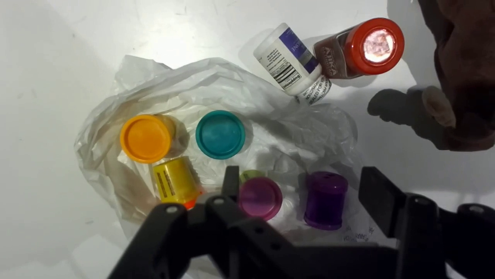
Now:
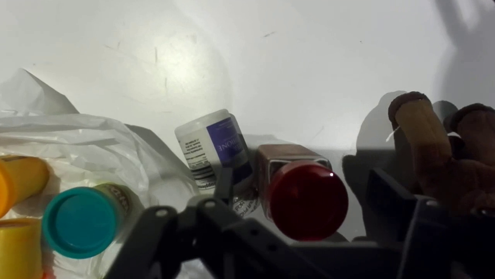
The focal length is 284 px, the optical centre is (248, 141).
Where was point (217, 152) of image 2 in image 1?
[292, 52]
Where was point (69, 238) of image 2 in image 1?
[215, 149]
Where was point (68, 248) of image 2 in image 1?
[217, 154]
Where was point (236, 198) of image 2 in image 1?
[315, 82]
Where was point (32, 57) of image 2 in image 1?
[130, 44]
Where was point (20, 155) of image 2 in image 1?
[155, 113]
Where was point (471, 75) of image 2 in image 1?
out of view
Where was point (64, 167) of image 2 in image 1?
[184, 113]
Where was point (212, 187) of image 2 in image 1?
[297, 80]
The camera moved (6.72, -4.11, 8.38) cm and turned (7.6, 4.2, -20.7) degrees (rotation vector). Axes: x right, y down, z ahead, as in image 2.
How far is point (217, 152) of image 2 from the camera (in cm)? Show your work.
Match in image 1: (292, 52)
Lens distortion: small
Without the rotation = (292, 52) rotated by (-7.6, -4.2, 20.7) degrees = (291, 109)
Shift in x = 291 - 217 = 74 px
Pixels from centre = 291 - 248 = 43 px
Depth = (focal length * move right - pixels from centre * move ahead) / shift = (284 * 6.72 - 43 * 8.38) / 74 = (1908.48 - 360.34) / 74 = 1548.14 / 74 = 20.9 cm
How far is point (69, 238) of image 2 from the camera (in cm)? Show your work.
Match in image 1: (215, 149)
Lens distortion: small
Without the rotation = (215, 149) rotated by (-7.6, -4.2, 20.7) degrees = (186, 170)
Shift in x = 186 - 69 = 117 px
Pixels from centre = 186 - 248 = -62 px
Depth = (focal length * move right - pixels from centre * move ahead) / shift = (284 * 6.72 - (-62) * 8.38) / 117 = (1908.48 - (-519.56)) / 117 = 2428.04 / 117 = 20.8 cm
